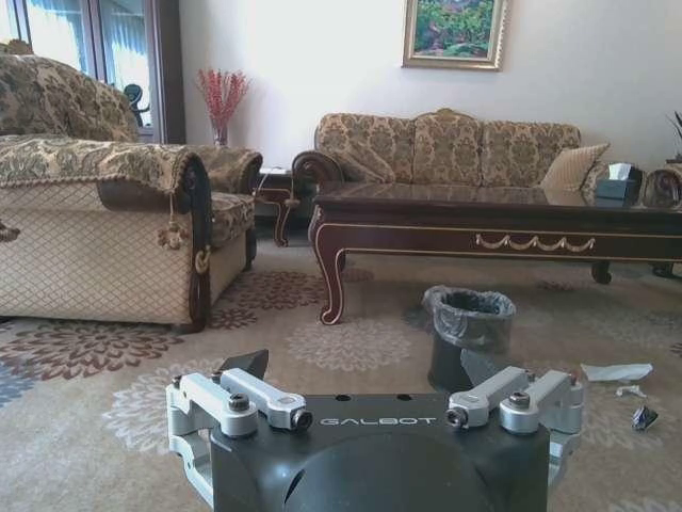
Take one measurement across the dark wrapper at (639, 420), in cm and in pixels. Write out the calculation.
Physical span: about 6.7 cm
Edge pixels: (632, 428), (651, 409)
Span in pixels = sqrt((651 - 632)^2 + (428 - 409)^2) = 27 px
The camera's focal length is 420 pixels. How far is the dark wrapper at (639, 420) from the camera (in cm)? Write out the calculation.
Depth = focal length * physical span / span in pixels = 420 * 6.7 / 27 = 104.2 cm
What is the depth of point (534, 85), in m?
3.390
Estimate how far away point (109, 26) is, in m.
3.115
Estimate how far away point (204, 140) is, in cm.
345.3
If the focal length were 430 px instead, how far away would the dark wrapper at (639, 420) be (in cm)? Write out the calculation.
Depth = focal length * physical span / span in pixels = 430 * 6.7 / 27 = 106.7 cm
